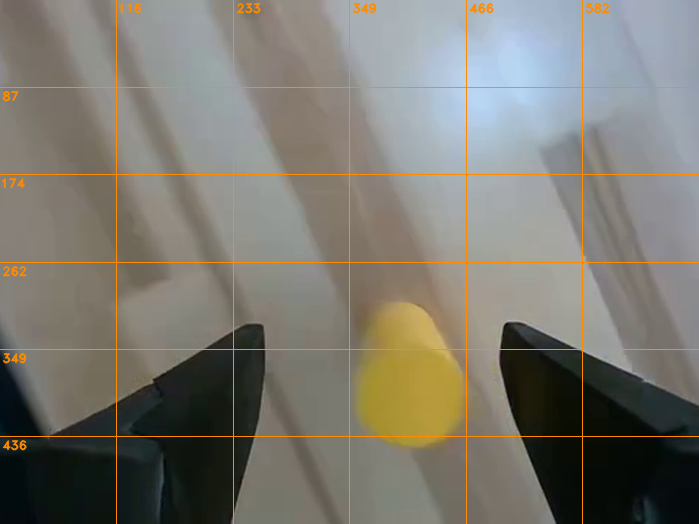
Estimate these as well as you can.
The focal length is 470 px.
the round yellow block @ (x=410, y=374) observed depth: 12.0 centimetres
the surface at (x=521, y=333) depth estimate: 9.8 centimetres
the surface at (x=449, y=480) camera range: 18.7 centimetres
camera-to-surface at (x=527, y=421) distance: 9.2 centimetres
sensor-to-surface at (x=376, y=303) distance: 18.3 centimetres
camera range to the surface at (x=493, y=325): 18.0 centimetres
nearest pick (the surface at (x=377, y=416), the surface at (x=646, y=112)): the surface at (x=377, y=416)
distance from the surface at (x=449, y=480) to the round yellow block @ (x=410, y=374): 9.2 centimetres
